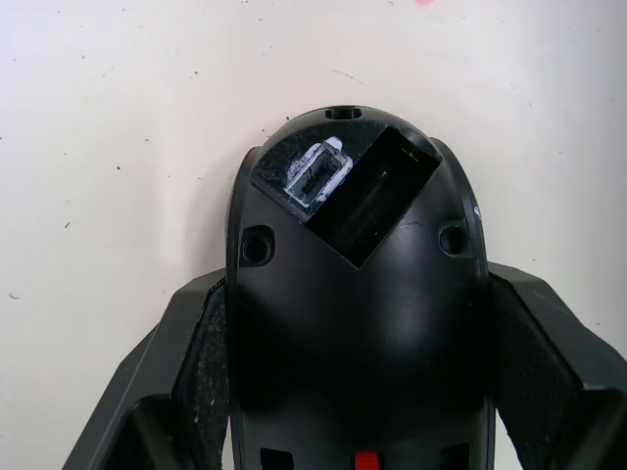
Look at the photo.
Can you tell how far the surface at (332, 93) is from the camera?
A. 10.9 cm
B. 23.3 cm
A
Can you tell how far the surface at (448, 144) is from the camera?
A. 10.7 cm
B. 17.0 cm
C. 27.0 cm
A
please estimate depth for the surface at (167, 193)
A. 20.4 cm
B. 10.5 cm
B
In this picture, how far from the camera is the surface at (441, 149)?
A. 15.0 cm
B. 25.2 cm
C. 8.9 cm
C
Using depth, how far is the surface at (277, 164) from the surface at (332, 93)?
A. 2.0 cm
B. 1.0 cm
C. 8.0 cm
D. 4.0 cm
D
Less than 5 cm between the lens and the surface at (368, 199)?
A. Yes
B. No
B
